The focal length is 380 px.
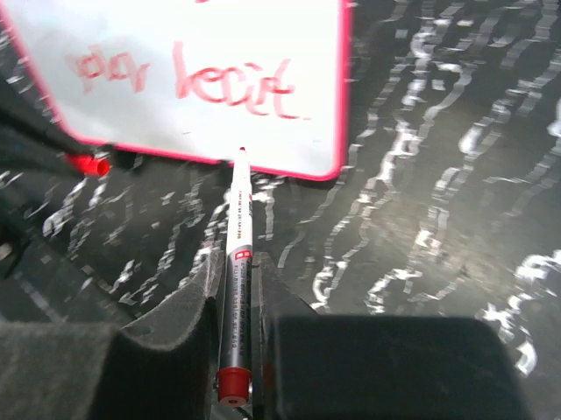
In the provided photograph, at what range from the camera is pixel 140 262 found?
17.24 inches

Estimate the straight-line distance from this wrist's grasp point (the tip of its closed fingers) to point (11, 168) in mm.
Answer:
193

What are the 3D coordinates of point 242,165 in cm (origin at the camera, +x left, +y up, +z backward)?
(1.9, 2.2, -18.8)

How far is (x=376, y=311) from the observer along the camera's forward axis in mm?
362

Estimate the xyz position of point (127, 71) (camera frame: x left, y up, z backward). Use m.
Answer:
(0.149, 0.135, -0.361)

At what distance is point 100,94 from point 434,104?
34.2cm

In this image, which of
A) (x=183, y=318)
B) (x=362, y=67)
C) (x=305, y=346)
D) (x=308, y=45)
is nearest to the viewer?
(x=305, y=346)

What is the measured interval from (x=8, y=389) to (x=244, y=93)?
1.065 ft

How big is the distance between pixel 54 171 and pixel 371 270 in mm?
281

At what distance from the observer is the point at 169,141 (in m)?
0.405

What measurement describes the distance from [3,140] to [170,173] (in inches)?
9.37

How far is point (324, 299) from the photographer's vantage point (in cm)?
37.6

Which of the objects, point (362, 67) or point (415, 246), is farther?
point (362, 67)

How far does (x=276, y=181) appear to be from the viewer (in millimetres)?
409

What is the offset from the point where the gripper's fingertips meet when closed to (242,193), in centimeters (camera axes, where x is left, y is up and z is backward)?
(0.1, 2.6, -2.2)

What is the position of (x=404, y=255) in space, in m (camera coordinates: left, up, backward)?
(-0.116, -0.042, -0.364)

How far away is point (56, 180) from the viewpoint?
492mm

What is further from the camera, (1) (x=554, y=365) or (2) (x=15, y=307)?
(2) (x=15, y=307)

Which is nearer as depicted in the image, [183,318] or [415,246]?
[183,318]

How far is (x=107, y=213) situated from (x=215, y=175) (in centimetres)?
15.1

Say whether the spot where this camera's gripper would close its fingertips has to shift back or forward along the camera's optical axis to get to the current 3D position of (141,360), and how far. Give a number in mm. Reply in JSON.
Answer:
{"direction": "back", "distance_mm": 110}

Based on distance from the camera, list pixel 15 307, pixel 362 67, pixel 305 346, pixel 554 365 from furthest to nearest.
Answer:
1. pixel 15 307
2. pixel 362 67
3. pixel 554 365
4. pixel 305 346

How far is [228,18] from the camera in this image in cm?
29.1

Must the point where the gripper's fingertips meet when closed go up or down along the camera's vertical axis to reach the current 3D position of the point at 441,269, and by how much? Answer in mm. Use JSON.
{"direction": "down", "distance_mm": 36}

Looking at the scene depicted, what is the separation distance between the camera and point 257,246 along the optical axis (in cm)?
40.3

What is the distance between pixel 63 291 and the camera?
46.2 centimetres
